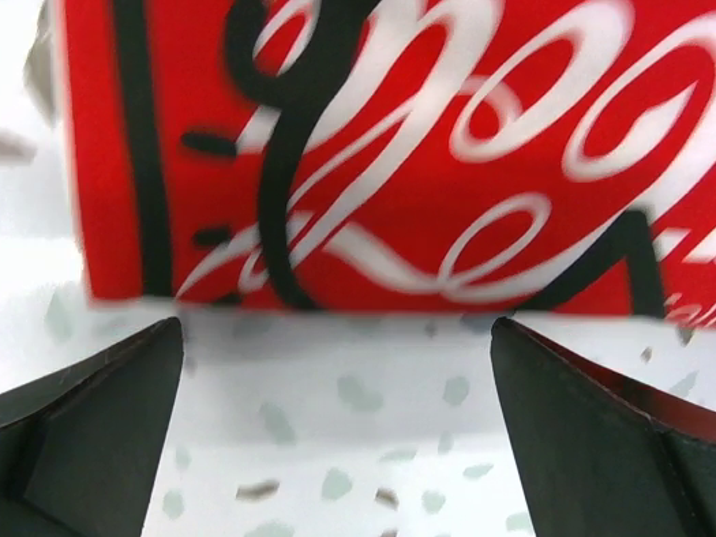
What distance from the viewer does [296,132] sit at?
130 mm

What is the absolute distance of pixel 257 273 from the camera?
0.144m

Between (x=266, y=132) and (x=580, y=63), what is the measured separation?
0.079 meters

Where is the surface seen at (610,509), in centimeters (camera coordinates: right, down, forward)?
(4.0, 3.8, 8.6)

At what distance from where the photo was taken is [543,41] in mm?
129

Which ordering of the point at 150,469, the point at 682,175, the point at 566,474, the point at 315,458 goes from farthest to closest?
the point at 315,458
the point at 682,175
the point at 150,469
the point at 566,474

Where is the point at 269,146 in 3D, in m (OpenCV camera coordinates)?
(-0.022, -0.030, 0.130)

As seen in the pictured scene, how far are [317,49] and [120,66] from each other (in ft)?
0.147

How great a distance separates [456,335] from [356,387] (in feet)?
0.114

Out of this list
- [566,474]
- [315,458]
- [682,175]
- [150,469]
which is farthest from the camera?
[315,458]

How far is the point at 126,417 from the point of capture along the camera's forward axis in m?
0.109

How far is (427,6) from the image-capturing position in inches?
4.83

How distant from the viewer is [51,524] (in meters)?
0.081

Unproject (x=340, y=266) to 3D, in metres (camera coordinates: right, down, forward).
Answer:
(-0.005, -0.001, 0.146)

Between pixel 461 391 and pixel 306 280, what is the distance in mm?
66

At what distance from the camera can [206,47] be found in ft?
0.394

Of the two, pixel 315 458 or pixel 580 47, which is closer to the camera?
pixel 580 47

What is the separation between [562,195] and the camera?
0.478 ft

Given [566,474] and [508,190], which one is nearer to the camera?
[566,474]

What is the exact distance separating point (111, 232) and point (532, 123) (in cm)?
11.1

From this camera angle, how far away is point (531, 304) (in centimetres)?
16.1

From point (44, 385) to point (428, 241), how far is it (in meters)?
0.096

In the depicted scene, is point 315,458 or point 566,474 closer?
point 566,474
